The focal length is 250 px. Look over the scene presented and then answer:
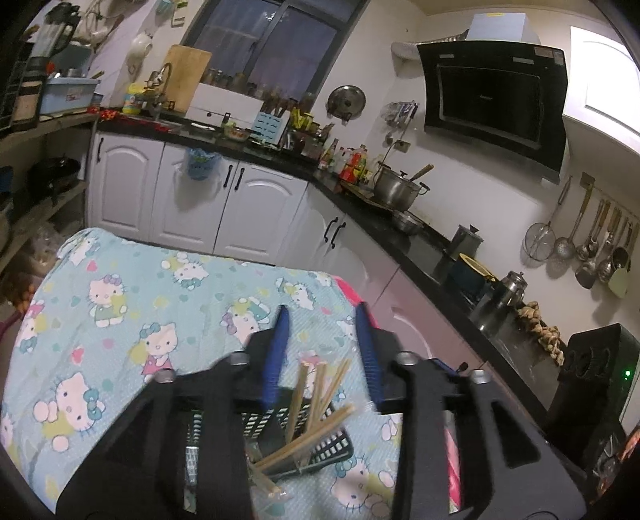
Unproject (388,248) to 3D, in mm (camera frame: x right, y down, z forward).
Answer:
(216, -22, 761)

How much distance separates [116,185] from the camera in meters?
0.912

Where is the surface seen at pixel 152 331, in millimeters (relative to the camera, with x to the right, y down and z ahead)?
(-276, 127, 324)

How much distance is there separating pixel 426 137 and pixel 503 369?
142.2 centimetres

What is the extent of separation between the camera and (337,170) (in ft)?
5.478

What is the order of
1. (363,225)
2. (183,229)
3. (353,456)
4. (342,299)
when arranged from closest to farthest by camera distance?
(353,456)
(342,299)
(363,225)
(183,229)

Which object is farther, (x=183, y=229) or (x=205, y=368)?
(x=183, y=229)

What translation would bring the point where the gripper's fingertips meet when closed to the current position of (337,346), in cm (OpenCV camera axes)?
(3.6, 15.8, 36.4)

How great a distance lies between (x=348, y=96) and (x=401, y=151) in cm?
58.9

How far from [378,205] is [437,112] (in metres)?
0.753

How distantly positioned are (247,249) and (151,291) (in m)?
1.069

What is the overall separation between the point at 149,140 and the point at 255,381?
1.293 metres

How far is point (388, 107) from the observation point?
1642 mm

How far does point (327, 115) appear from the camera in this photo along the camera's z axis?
1653 mm

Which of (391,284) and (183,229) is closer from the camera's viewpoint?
(391,284)

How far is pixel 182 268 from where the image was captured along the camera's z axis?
48.9 centimetres

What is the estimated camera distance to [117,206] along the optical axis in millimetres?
971

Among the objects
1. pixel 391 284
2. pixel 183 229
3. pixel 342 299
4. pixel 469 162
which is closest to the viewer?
pixel 342 299

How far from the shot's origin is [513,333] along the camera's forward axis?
529 mm

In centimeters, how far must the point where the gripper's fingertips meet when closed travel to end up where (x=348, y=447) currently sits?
18.7

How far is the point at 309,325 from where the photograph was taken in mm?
516

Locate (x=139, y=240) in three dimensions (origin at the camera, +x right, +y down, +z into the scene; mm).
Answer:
(-1035, -85, 1137)

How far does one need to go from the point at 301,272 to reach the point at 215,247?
876 mm

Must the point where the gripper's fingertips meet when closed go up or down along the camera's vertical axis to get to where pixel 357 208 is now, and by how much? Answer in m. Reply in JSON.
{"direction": "up", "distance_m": 0.223}

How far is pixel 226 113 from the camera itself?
1.391m

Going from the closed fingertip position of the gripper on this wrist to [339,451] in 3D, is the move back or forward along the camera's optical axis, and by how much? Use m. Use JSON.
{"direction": "forward", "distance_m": 0.075}

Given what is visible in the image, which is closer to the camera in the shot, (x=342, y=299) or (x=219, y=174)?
(x=342, y=299)
